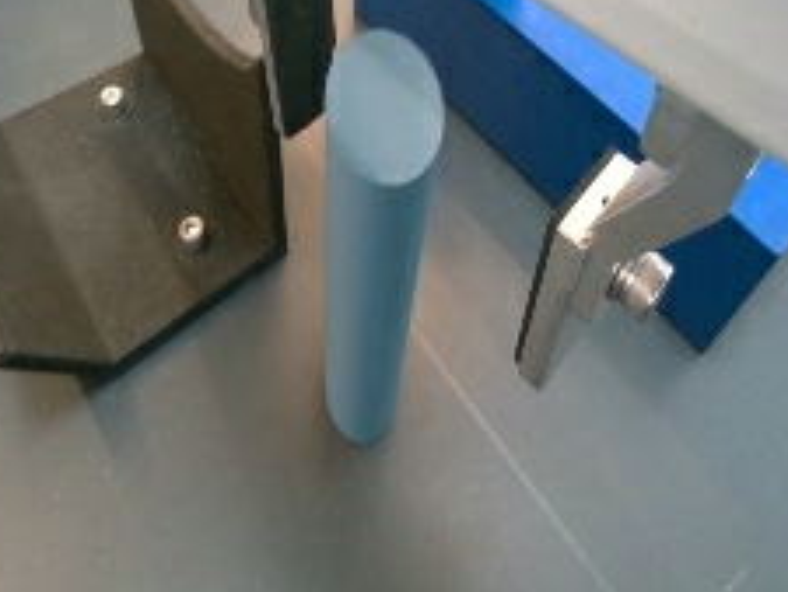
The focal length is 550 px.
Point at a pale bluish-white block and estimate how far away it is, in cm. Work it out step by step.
Location: (383, 99)
Edge pixels: (327, 238), (422, 238)
Size in pixels = 422 - 327 = 95 px
Actual size ~ 2.4 cm
Distance = focal length * actual size / size in pixels = 550 * 2.4 / 95 = 13.9 cm
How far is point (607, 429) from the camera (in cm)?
21.3
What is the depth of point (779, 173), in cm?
21.1
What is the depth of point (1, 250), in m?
0.192
